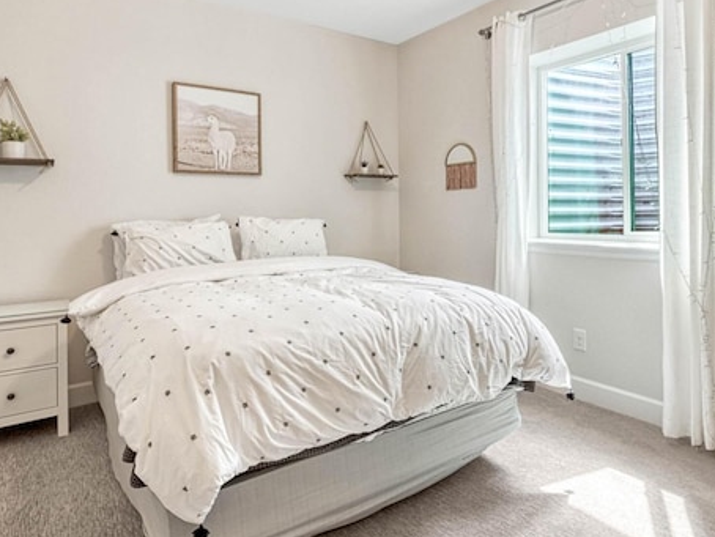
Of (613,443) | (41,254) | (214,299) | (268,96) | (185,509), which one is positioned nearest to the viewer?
(185,509)

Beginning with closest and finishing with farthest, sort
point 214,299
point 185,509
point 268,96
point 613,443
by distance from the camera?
point 185,509 < point 214,299 < point 613,443 < point 268,96

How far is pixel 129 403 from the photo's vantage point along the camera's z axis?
1.42m

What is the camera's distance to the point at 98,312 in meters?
2.30

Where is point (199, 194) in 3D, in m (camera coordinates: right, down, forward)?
(-1.05, -0.50, 3.37)

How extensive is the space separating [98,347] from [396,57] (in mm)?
3278

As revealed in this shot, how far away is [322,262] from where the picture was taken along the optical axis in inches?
114

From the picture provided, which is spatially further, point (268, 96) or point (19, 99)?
point (268, 96)

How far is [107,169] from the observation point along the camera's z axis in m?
3.05

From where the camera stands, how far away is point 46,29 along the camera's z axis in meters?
2.83

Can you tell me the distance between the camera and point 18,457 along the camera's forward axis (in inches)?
93.8

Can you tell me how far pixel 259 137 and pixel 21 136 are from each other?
4.61ft

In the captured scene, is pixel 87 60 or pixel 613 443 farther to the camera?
pixel 87 60

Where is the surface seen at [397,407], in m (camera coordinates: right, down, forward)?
(0.14, 0.47, 1.74)

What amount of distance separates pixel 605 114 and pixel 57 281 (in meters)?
3.33

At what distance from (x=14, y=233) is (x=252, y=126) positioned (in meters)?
1.57

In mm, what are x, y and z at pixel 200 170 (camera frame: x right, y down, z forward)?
(-1035, -652, 3335)

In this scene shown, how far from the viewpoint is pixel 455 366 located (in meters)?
1.86

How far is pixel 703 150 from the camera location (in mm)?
2158

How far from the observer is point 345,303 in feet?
6.22

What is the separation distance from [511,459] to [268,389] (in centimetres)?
129

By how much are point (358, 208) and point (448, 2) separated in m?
1.64
